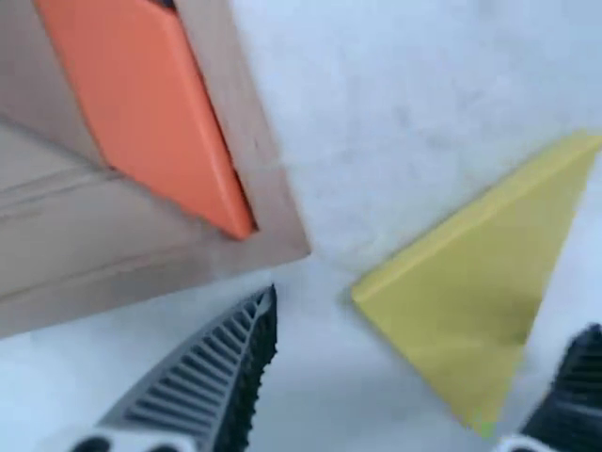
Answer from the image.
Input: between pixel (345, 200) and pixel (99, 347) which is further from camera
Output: Pixel (99, 347).
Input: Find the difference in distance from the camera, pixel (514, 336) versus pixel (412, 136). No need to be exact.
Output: 2cm.
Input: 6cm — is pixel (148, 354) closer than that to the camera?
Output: Nope.
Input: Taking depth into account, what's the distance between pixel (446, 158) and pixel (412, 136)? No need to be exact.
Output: 1cm.
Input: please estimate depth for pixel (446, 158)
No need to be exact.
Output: 10cm.
